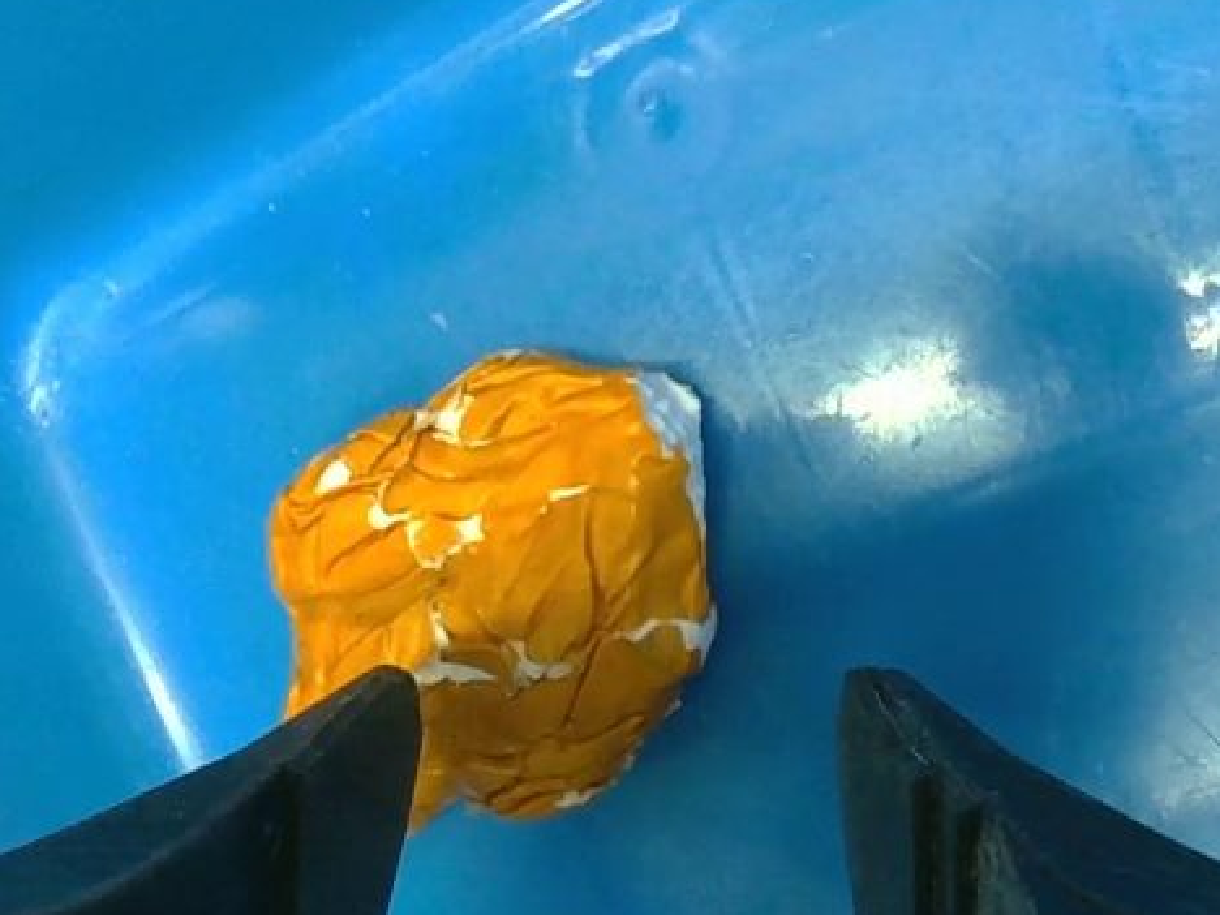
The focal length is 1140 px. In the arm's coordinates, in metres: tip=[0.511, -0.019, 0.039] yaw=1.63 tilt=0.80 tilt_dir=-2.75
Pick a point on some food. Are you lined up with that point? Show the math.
Food: pixel (488, 535)
Where the gripper would land, going straight down: (624, 689)
Offset right in the image ~ -0.015 m
Offset up in the image ~ 0.021 m
Image right, in the arm's axes = (cos(yaw), sin(yaw)) = (cos(1.63), sin(1.63)) = (-0.059, 0.998)
Image up, in the arm's axes = (-sin(yaw), cos(yaw)) = (-0.998, -0.059)
Move = offset right * image right + offset up * image up = -0.015 * (-0.059, 0.998) + 0.021 * (-0.998, -0.059) = (-0.020, -0.016) m
Target = tip + move = (0.511, -0.019) + (-0.020, -0.016) = (0.491, -0.035) m
Distance to move = sqrt((-0.020)**2 + (-0.016)**2) = 0.026 m
Lined up (within 0.02 m)? 0.026 >= 0.02, so no
